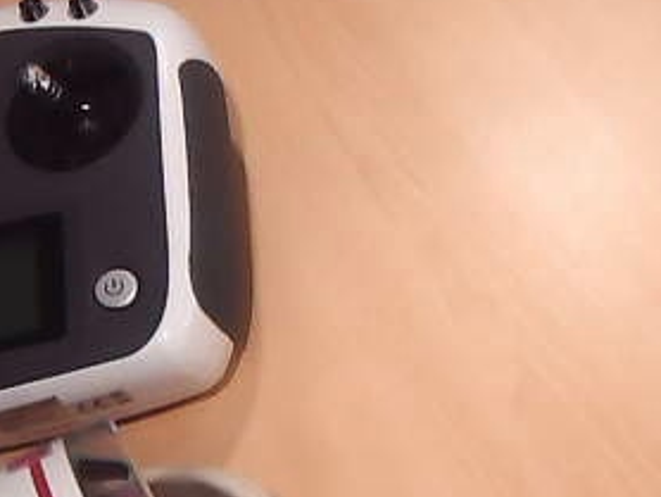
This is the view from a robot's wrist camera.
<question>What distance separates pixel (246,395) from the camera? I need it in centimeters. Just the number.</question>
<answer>36.4</answer>
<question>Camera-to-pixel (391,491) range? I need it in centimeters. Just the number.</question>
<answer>32.9</answer>
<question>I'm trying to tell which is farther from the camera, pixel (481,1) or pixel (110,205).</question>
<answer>pixel (481,1)</answer>
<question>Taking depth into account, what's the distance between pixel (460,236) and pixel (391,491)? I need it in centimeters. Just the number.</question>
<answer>9.2</answer>
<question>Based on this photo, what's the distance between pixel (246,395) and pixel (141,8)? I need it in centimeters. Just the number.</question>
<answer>13.7</answer>
